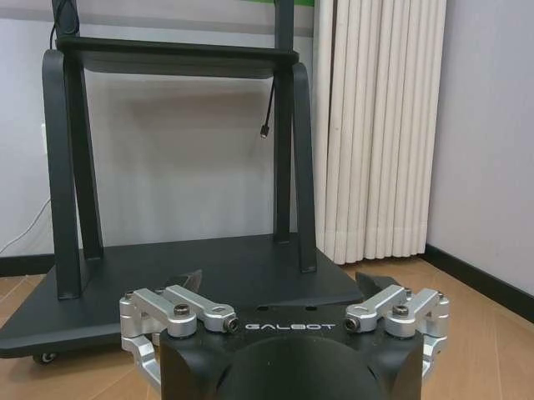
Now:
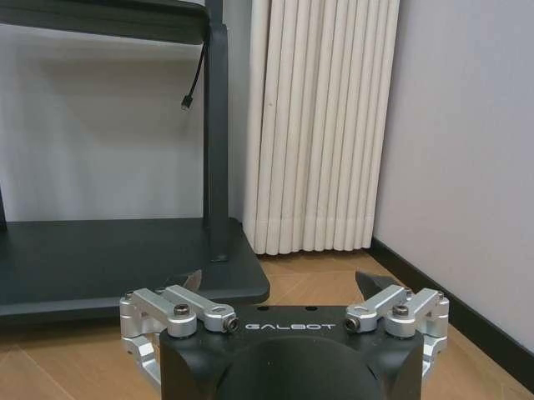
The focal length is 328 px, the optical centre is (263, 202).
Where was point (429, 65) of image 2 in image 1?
[477, 88]
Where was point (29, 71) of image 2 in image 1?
[118, 111]
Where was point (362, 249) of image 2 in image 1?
[418, 255]
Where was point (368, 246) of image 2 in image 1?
[422, 251]
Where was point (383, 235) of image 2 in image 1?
[437, 240]
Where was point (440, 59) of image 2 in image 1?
[488, 83]
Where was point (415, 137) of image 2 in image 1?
[467, 150]
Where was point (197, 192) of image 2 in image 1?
[263, 210]
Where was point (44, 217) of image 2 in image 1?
[127, 241]
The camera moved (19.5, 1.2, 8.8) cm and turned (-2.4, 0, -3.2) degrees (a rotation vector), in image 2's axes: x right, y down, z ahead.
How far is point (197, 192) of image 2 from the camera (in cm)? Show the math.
Match in image 1: (263, 210)
Lens distortion: small
Without the rotation = (263, 210) rotated by (2.4, 0, 3.2) degrees = (263, 196)
Shift in x = 263 - 197 = 66 px
Pixels from centre = 263 - 263 = 0 px
Depth = (focal length · move right - pixels from centre · move ahead) / shift = (328 · 19.5 - 0 · 8.8) / 66 = (6396 - 0) / 66 = 6396 / 66 = 96.9 cm
